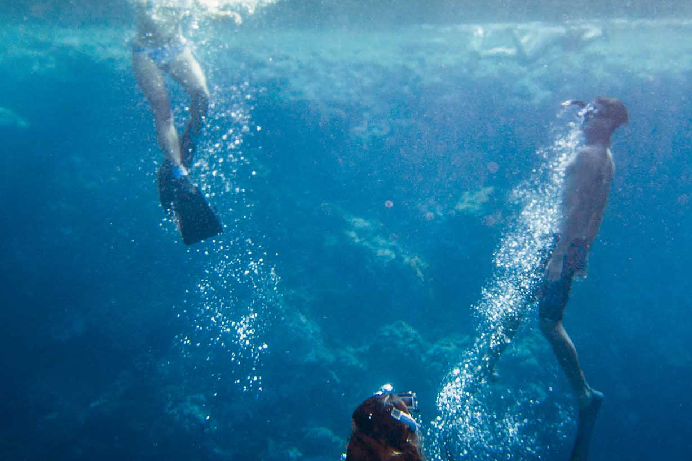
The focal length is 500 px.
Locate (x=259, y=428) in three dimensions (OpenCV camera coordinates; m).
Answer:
(-1.84, 4.37, 12.16)

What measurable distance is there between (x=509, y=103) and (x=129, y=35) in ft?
59.5

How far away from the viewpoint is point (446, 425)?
39.9 ft

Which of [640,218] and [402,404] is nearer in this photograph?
[402,404]

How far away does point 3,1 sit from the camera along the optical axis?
18.2 m

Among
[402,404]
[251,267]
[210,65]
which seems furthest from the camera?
[210,65]

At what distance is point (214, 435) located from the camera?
39.4 ft

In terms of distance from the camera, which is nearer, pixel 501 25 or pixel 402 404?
pixel 402 404

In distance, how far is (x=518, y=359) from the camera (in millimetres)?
13282

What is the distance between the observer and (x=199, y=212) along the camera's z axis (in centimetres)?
685

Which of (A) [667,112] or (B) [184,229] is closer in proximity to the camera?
(B) [184,229]

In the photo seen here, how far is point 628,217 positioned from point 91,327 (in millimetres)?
16090

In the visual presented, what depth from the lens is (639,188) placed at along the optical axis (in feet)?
51.8

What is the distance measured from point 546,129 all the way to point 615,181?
3.12 meters

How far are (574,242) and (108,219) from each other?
13073mm

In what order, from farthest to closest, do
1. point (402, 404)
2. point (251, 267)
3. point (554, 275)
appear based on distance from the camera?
point (251, 267)
point (554, 275)
point (402, 404)

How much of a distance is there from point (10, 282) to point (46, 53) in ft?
31.0

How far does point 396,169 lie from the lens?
15890mm

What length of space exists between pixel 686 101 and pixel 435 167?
9219 mm

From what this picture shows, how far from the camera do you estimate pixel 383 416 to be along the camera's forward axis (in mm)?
3478

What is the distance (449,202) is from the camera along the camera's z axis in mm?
15224

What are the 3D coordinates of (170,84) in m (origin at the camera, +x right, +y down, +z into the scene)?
(-6.34, -5.51, 18.75)

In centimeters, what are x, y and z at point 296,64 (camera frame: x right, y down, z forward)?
(-165, -597, 1743)
